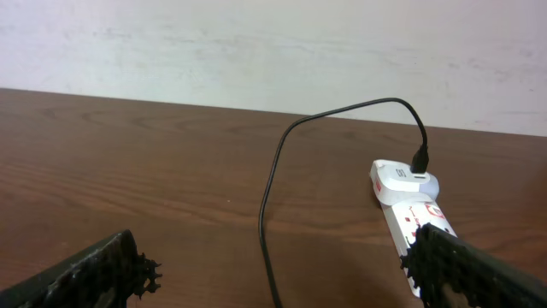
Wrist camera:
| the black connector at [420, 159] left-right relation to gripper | right |
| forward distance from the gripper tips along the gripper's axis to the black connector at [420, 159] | 8.9 in |
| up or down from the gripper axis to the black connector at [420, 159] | down |
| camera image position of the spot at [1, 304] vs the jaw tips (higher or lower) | lower |
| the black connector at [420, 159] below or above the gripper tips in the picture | above |
